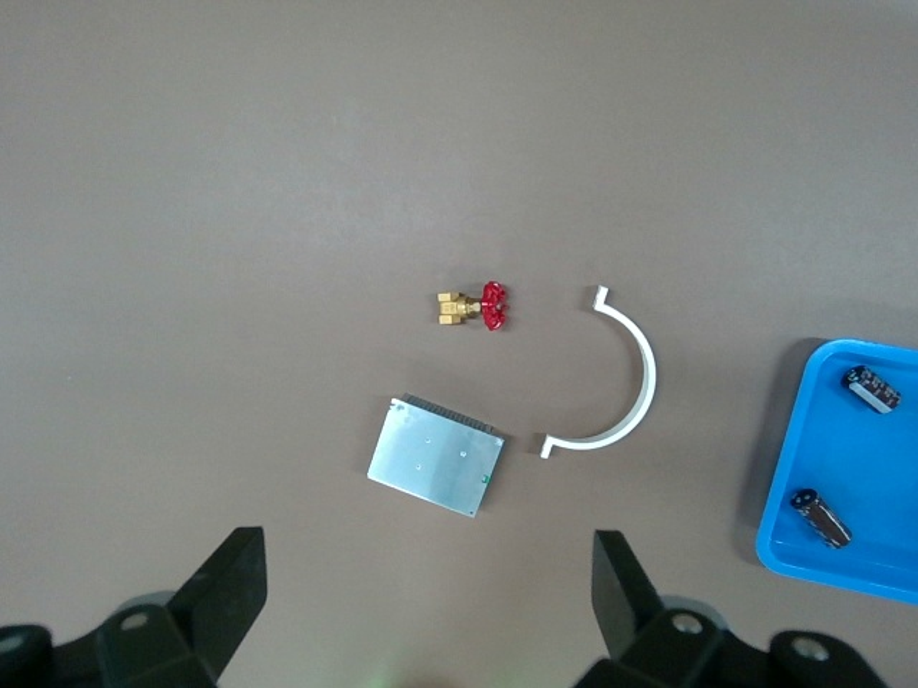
Q: Along the approach direction, how far is the red valve @ column 495, row 294 past the fingertips, in inches? Use a full sentence.
A: The gripper's remaining advance to be level with the red valve @ column 495, row 294 is 16.8 inches.
Q: If you want to line up with the red valve @ column 495, row 294, is it a left or a right move? Use a full sentence.
A: In the photo, the red valve @ column 495, row 294 is found to the right of the gripper.
